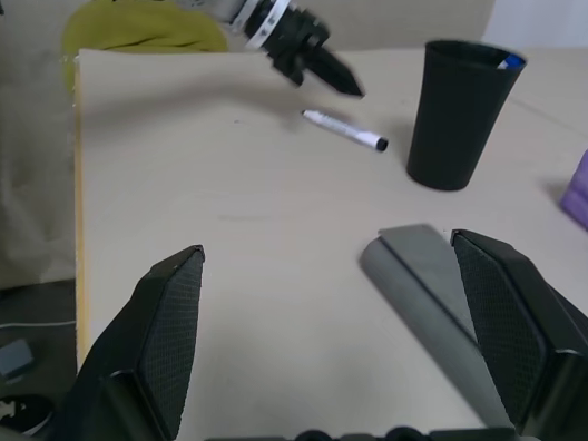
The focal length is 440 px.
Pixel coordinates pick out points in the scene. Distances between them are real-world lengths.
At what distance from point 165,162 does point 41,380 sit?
82.1 centimetres

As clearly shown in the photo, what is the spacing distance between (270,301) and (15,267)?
1.098 meters

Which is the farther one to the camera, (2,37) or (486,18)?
(486,18)

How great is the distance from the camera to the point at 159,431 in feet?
0.288

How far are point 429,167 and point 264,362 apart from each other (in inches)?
9.78

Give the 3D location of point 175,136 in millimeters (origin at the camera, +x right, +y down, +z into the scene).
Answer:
(-124, -88, 459)

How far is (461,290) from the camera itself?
0.848 feet

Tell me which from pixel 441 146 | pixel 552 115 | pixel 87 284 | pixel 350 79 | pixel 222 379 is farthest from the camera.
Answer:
pixel 552 115

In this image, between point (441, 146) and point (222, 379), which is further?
point (441, 146)

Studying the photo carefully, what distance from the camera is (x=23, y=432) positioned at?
850 millimetres

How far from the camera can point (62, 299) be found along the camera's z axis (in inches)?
45.40

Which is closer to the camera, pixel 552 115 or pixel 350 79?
pixel 350 79

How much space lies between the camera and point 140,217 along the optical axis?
34.1cm

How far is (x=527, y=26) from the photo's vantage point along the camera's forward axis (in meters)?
1.309

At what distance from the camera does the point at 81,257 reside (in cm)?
30.0

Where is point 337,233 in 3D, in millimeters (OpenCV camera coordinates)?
(35, 10, 346)

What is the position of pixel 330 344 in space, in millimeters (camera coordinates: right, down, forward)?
(21, 73, 256)

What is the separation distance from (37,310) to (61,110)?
0.517m

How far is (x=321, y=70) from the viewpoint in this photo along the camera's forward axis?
0.443m

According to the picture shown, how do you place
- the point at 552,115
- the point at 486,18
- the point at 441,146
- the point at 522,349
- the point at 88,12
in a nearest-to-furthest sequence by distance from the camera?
1. the point at 522,349
2. the point at 441,146
3. the point at 552,115
4. the point at 88,12
5. the point at 486,18

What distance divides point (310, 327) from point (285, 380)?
1.60 inches

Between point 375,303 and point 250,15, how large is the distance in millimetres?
299

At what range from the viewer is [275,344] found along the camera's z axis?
0.253 m
